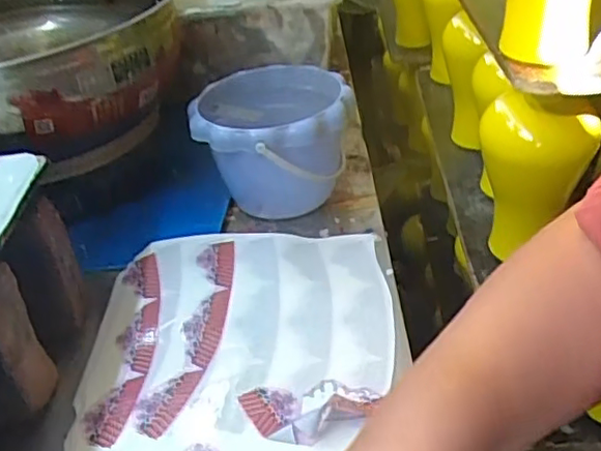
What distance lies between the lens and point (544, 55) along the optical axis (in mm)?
500

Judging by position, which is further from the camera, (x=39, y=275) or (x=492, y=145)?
(x=492, y=145)

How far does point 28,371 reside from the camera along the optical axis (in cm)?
43.9

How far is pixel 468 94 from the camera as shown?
810 mm

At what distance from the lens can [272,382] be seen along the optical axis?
0.465m

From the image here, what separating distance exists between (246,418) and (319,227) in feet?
0.757

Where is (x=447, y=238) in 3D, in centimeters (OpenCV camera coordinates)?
(26.6, 2.4, 115.6)

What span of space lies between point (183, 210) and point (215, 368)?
24.4 cm

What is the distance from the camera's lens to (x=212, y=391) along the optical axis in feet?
1.511

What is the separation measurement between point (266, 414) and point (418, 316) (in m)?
0.608

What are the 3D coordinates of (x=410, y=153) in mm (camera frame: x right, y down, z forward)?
(240, -157, 1386)

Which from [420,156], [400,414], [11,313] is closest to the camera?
[400,414]

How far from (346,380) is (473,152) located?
0.494m

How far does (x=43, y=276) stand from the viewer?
18.68 inches

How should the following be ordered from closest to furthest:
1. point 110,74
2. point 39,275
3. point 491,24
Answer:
point 39,275 < point 110,74 < point 491,24

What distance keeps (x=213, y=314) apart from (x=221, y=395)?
8.7 centimetres

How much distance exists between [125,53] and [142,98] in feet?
0.208

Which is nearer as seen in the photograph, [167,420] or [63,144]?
[167,420]

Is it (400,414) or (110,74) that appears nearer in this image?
(400,414)

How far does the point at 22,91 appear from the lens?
0.519 meters

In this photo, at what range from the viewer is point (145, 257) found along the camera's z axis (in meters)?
0.602

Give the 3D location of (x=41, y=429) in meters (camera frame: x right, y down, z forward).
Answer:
(-0.184, 0.146, 0.454)

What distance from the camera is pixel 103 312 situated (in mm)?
555
